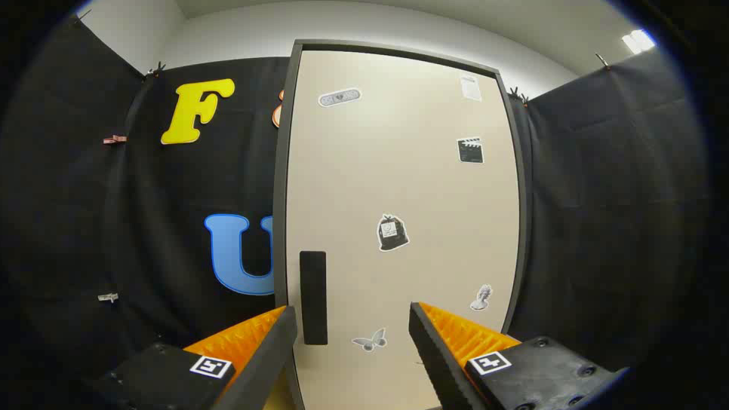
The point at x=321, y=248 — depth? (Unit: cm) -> Approximately 28.8 cm
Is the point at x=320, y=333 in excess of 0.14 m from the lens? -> Yes
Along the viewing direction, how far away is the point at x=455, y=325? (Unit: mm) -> Approximately 111 mm
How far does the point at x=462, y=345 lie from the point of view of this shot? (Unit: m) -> Approximately 0.089 m
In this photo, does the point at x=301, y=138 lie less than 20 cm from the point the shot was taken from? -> No
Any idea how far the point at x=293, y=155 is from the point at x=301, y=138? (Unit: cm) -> Approximately 2.7 cm
